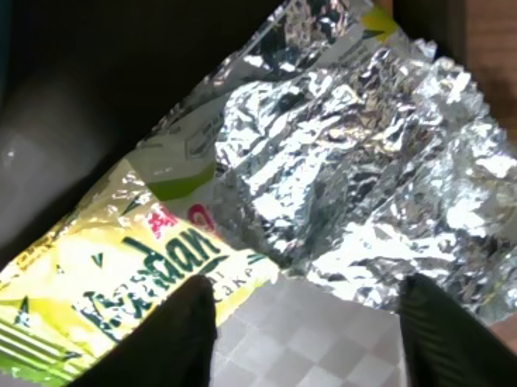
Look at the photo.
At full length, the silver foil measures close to 9.2 centimeters.
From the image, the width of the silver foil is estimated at 6.3 centimeters.
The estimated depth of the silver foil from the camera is 11.0 centimeters.
